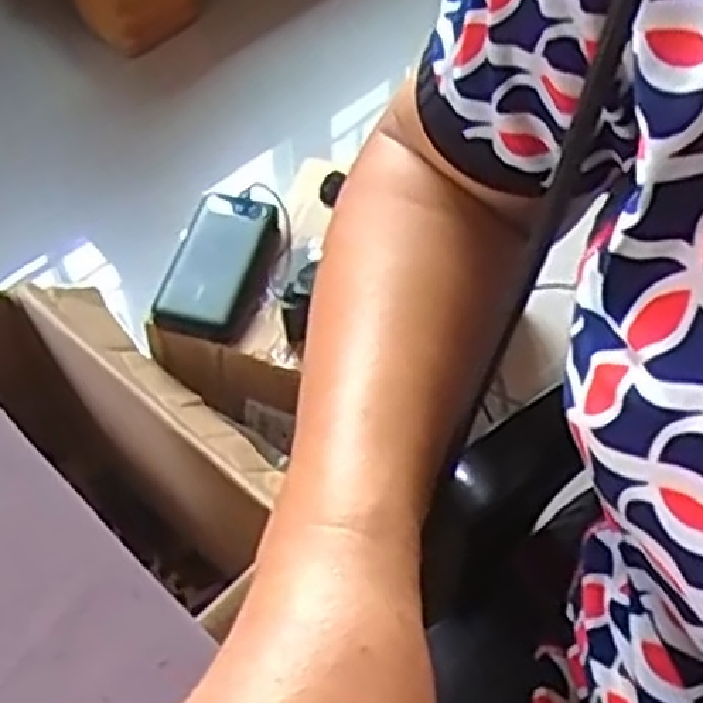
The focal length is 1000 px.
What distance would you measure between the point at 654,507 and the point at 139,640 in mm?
178

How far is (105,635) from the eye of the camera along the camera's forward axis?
0.34 m

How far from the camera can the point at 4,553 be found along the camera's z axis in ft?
1.19

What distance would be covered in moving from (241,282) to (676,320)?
67.6cm

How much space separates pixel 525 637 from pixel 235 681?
0.706 ft

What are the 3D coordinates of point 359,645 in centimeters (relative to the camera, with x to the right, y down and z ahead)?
(0.2, 7.1, 24.3)

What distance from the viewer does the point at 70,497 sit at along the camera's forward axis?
375 millimetres

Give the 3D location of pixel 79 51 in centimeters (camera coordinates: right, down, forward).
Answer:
(-39.0, -43.1, 142.8)

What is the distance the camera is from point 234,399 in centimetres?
90.4

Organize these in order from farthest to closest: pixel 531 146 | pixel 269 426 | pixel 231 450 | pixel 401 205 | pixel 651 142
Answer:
pixel 269 426 → pixel 231 450 → pixel 401 205 → pixel 531 146 → pixel 651 142

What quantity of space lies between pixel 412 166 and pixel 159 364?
56.6cm

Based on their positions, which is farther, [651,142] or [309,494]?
[309,494]

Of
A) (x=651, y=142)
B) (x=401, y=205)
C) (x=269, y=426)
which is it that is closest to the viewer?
(x=651, y=142)

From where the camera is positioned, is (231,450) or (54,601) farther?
(231,450)

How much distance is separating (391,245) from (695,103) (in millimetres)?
142

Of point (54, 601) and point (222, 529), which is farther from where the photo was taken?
point (222, 529)

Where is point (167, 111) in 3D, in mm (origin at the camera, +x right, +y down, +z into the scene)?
(-331, -432, 1794)

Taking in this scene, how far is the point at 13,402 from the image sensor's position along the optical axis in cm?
90.8

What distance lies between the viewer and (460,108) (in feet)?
1.12

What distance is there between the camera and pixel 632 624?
32.0 cm

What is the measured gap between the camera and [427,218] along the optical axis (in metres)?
0.36

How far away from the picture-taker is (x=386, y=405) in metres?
0.30

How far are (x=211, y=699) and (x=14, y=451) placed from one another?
0.19 meters
